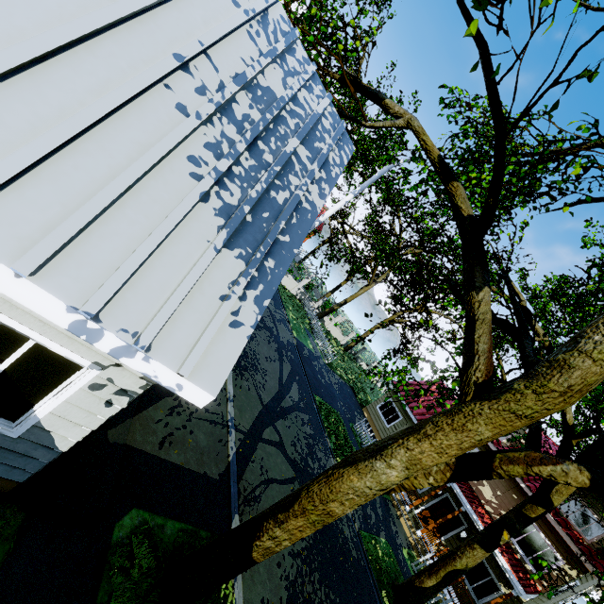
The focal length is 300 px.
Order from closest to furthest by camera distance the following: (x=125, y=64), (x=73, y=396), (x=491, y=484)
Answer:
(x=125, y=64) → (x=73, y=396) → (x=491, y=484)

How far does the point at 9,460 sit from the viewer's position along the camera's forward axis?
352cm

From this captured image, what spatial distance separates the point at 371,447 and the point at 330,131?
4764 millimetres

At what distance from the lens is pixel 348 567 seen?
376 inches

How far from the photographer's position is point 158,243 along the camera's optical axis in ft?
8.89

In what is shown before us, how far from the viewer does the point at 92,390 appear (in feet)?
10.7

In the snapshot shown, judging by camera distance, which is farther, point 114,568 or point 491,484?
point 491,484

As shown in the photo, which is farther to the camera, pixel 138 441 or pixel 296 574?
pixel 296 574

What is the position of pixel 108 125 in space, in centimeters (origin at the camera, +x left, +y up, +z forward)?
(162, 147, 252)

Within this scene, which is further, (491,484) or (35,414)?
(491,484)

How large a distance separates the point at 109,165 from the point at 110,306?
1.17 meters

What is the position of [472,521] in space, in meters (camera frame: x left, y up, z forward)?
(-9.05, -11.66, 16.05)

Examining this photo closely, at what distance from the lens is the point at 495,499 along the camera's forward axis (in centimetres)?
1608

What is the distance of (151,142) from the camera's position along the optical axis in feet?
9.11

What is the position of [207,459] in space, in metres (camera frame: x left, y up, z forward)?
(2.28, -3.78, 7.26)

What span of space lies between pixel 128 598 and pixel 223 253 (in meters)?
4.98

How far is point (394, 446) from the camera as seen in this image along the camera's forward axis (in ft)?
11.9

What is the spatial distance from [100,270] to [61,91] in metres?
1.38

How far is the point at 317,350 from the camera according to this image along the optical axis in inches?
974

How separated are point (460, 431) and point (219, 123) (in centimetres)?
436

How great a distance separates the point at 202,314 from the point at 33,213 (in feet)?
4.85

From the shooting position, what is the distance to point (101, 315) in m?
2.39

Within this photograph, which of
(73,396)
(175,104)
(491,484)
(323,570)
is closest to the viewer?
(175,104)
